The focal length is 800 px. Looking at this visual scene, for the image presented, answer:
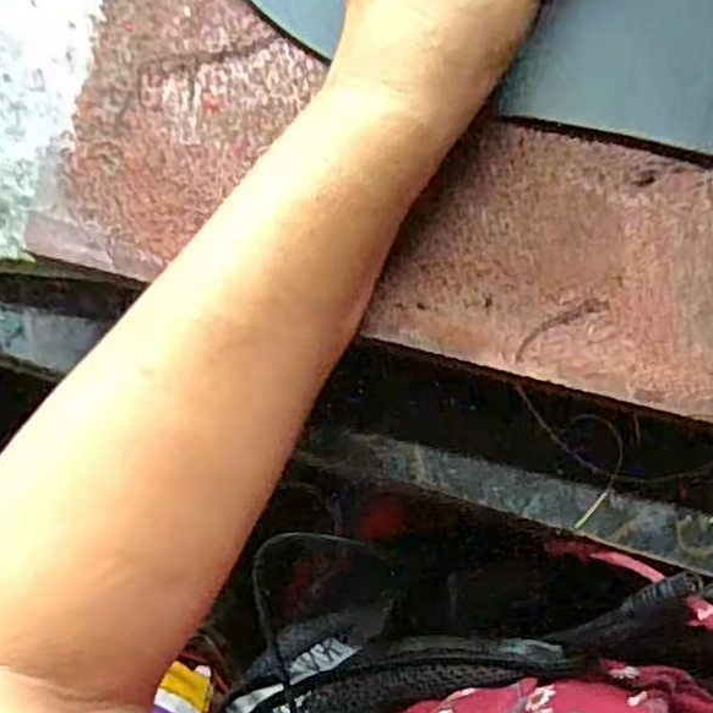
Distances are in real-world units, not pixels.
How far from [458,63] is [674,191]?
98 millimetres

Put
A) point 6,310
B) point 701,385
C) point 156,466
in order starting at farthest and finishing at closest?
1. point 6,310
2. point 701,385
3. point 156,466

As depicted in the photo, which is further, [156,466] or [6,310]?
[6,310]

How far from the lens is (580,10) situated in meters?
0.322

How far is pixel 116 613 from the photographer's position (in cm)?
24.2

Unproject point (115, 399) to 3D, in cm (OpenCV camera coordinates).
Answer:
(-6.8, 1.4, 23.9)

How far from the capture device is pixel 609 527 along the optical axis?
12.24 inches

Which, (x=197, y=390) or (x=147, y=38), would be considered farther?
(x=147, y=38)

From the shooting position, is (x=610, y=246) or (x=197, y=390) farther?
(x=610, y=246)

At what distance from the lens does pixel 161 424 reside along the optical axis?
24.0 cm

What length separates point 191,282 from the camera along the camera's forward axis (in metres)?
0.257

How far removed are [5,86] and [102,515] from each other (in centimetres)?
20.6

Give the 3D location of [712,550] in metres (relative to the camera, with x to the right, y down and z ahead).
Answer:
(0.144, 0.078, 0.303)

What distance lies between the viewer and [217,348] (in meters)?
0.247

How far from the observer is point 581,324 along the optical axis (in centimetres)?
29.3

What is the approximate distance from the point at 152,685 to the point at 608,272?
0.216 m

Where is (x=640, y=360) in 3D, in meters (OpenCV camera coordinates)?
(0.103, 0.002, 0.287)

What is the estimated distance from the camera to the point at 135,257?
31.4 cm

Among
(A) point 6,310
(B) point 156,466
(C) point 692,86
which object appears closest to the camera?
(B) point 156,466

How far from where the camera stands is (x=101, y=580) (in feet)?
0.764

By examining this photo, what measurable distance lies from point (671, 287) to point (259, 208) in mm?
147

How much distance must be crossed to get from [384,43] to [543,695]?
9.80 inches

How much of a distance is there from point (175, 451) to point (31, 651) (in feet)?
0.225
